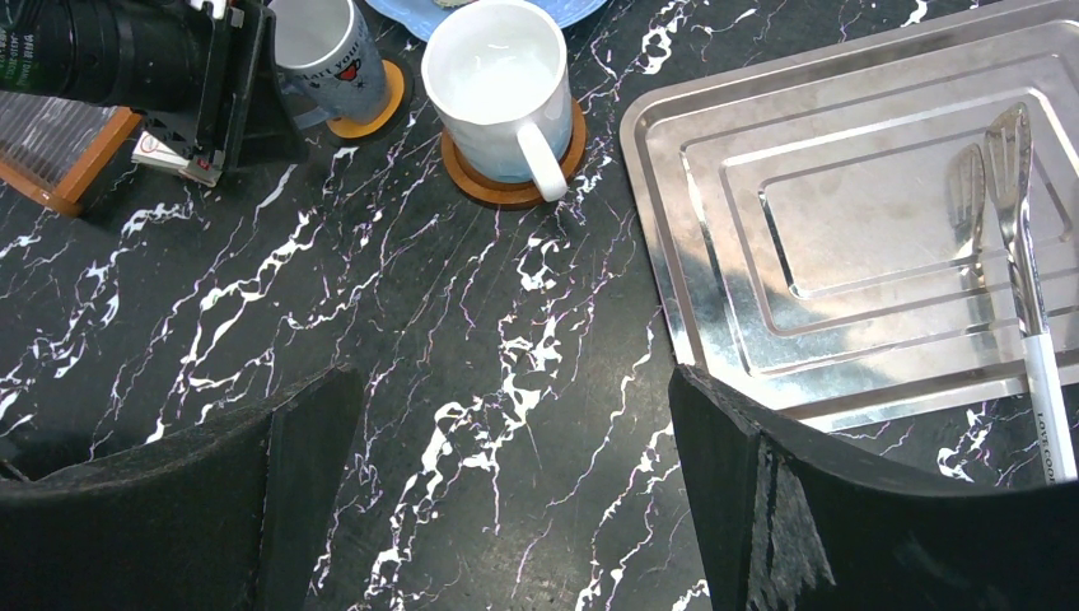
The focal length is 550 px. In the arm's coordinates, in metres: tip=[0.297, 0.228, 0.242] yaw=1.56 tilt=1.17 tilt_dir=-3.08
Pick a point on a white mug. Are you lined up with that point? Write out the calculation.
White mug: pixel (496, 83)
Where the gripper would land if lowered straight down: (583, 433)
Error right in the image ≈ -0.037 m
Error up in the image ≈ 0.200 m
Image right, in the arm's axes = (cos(yaw), sin(yaw)) = (cos(1.56), sin(1.56)) = (0.011, 1.000)
Image up, in the arm's axes = (-sin(yaw), cos(yaw)) = (-1.000, 0.011)
Move = error right · image right + error up · image up = -0.037 · (0.011, 1.000) + 0.200 · (-1.000, 0.011) = (-0.200, -0.035) m
New position = tip + move = (0.297, 0.228) + (-0.200, -0.035) = (0.097, 0.193) m
Length of the move = √((-0.200)² + (-0.035)²) = 0.203 m
Lined up (within 0.02 m)? 0.203 ≥ 0.02, so no
